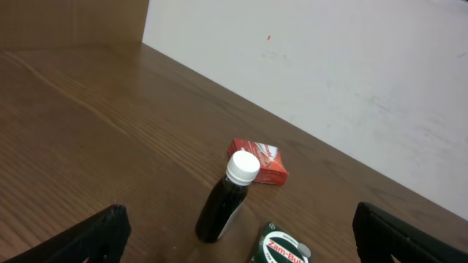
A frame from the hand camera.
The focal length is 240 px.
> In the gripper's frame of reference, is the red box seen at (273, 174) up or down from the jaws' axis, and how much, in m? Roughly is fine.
0.15 m down.
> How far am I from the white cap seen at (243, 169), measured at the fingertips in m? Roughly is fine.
~0.12 m.
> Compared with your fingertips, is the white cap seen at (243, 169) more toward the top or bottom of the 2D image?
Top.
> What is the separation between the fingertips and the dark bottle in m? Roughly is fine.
~0.14 m.
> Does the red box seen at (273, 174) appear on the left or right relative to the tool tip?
Right.
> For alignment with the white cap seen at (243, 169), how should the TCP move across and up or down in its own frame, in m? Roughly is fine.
0.01 m right; 0.05 m down.
